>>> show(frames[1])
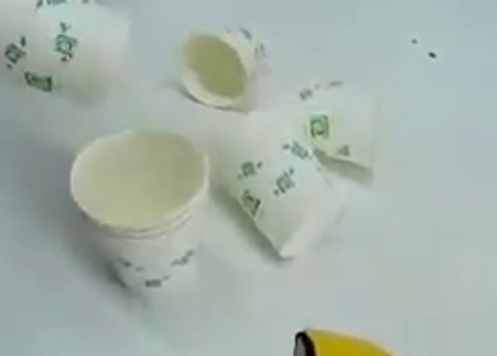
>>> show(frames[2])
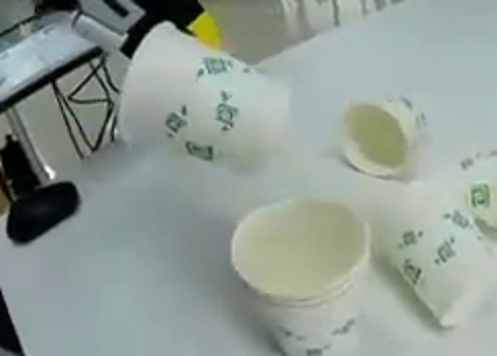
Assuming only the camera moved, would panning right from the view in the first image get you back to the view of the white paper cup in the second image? no
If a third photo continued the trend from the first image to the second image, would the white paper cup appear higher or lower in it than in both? lower
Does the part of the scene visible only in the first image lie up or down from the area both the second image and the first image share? down
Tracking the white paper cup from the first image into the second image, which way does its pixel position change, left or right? right
